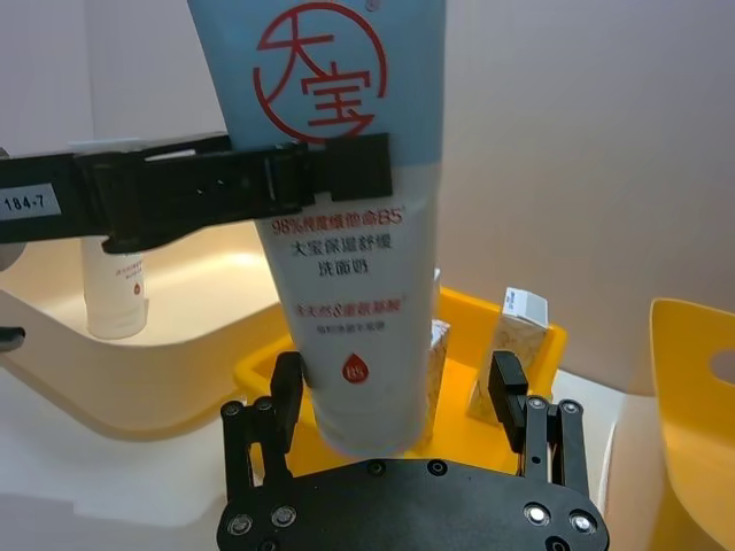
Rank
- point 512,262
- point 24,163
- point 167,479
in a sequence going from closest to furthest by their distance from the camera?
point 24,163 → point 167,479 → point 512,262

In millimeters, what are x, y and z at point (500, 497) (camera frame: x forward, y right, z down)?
(111, 32, 55)

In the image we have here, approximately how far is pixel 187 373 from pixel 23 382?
151 mm

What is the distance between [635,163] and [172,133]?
62.1 centimetres

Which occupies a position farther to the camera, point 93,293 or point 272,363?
point 93,293

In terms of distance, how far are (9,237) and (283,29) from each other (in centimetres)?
10.1

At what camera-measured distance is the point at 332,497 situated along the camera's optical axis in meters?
0.11

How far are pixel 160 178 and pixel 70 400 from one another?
0.29 m

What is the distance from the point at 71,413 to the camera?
320 mm

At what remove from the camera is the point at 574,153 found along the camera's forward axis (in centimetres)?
42.5

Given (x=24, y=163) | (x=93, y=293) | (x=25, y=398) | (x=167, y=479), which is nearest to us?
(x=24, y=163)

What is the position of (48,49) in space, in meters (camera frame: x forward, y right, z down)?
(0.660, -0.473, -0.334)

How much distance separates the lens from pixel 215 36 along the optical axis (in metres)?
0.11

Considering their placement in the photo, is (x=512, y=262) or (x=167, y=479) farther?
(x=512, y=262)

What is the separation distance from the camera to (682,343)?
0.39 metres

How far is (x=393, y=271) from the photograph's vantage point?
0.14 metres

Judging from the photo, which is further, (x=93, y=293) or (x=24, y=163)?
(x=93, y=293)

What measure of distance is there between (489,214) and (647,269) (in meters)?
0.16

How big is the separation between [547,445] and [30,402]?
0.36m

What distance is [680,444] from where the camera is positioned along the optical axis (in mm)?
389

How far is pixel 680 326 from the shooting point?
38.3 centimetres

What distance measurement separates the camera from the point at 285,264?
0.452 feet

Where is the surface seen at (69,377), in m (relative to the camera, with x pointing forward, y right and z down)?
(0.306, -0.205, 0.070)
